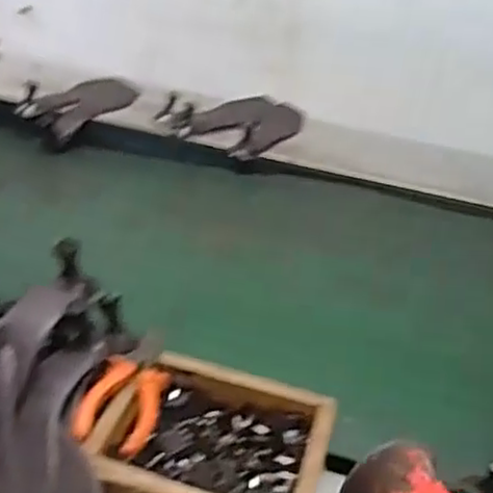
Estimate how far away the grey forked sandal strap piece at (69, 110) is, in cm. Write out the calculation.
Opposite edges: (49, 146), (137, 89)
Real size ≈ 18.9 cm
Size in pixels = √((137 - 49)² + (146 - 89)²) = 105 px
Focal length ≈ 700 px
Depth = focal length × real size / size in pixels = 700 × 18.9 / 105 = 126.0 cm
